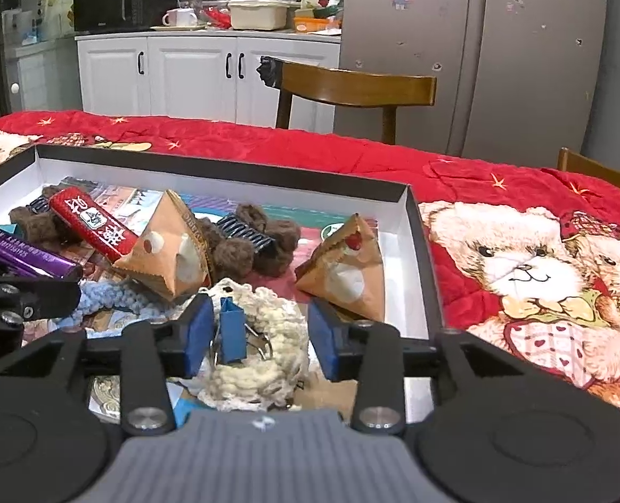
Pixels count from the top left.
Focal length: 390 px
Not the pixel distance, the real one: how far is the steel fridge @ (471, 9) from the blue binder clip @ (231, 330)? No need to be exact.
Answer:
49 in.
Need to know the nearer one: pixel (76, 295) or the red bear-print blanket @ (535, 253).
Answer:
Pixel (76, 295).
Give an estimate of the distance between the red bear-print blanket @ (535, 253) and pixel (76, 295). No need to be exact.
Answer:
12 in.
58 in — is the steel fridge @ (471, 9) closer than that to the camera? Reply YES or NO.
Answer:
YES.
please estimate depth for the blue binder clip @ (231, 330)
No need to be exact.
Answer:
6 in.
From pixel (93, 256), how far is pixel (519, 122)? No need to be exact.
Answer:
52 in.
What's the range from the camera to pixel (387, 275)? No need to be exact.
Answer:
9 in.
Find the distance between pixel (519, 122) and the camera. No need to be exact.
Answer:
45 in.
